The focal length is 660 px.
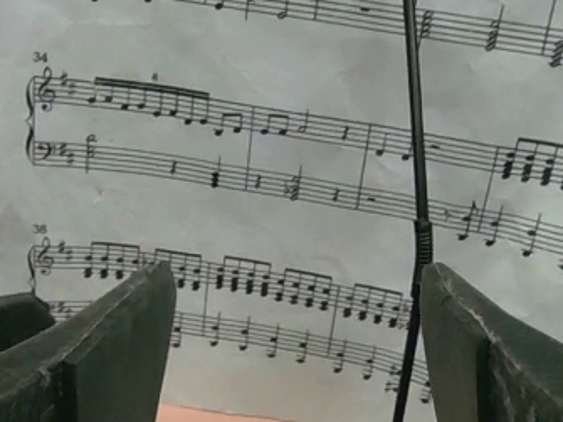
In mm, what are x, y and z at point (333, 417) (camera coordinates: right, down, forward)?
(17, 68, 218)

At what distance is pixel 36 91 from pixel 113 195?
37 millimetres

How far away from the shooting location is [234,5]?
0.590ft

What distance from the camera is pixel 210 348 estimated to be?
8.59 inches

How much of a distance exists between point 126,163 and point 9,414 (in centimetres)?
13.2

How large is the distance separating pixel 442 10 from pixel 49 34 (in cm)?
10.9

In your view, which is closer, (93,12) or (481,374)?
(481,374)

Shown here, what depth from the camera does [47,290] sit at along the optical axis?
211 millimetres

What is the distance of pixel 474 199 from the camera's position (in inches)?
7.20

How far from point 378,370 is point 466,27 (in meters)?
0.107

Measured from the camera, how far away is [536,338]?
0.308 ft

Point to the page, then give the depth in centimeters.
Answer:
(283, 36), 17.9 centimeters

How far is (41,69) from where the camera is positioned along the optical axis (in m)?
0.191

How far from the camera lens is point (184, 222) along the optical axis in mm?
204

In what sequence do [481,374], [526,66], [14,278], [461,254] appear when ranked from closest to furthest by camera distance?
[481,374], [526,66], [461,254], [14,278]

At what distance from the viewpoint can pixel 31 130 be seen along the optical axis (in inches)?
7.74

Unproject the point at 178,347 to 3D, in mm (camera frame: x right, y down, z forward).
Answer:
(-33, 44, 219)

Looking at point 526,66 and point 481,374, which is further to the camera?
point 526,66
